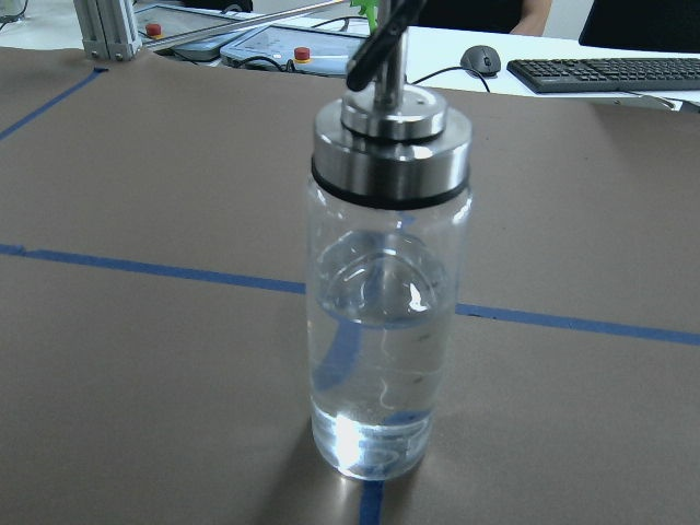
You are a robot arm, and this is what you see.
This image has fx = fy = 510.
* **the spot at pixel 85,476 camera depth:** 23 cm
* **further back: the spot at pixel 49,276 or the spot at pixel 273,88:** the spot at pixel 273,88
* **the spot at pixel 139,194 camera range:** 42 cm
* **nearer to lens (the spot at pixel 411,314 / the spot at pixel 118,45):** the spot at pixel 411,314
* **camera depth of the spot at pixel 400,93:** 15 cm
* **3D dist the spot at pixel 411,314 to the spot at pixel 49,276:** 28 cm
